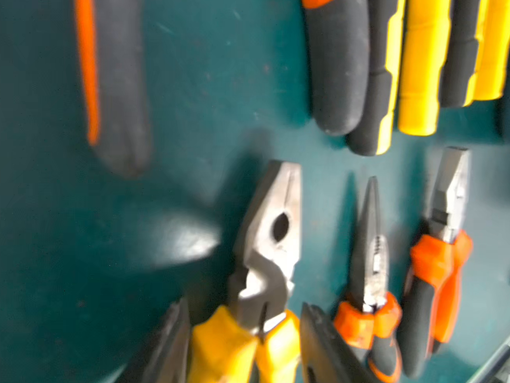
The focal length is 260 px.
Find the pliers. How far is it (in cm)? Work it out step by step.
Position in the image: (440, 253)
Edge pixels: (413, 378), (463, 148)
Span in the image = sqrt((463 - 413)^2 + (378 - 148)^2) = 235 px
Real span ≈ 16.1 cm
Distance from the camera = focal length * real span / span in the image = 260 * 16.1 / 235 = 17.8 cm
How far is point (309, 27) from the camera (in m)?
0.097
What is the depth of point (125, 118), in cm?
5.6
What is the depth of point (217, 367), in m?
0.088
